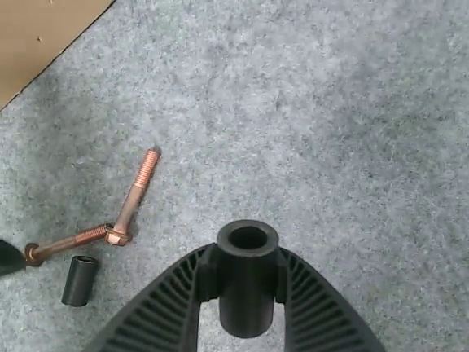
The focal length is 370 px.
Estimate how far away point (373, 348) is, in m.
0.09
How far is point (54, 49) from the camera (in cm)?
30.3
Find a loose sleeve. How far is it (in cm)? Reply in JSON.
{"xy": [78, 279], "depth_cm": 27.1}
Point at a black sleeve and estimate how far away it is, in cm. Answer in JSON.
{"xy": [246, 310], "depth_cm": 12.5}
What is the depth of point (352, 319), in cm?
9.4
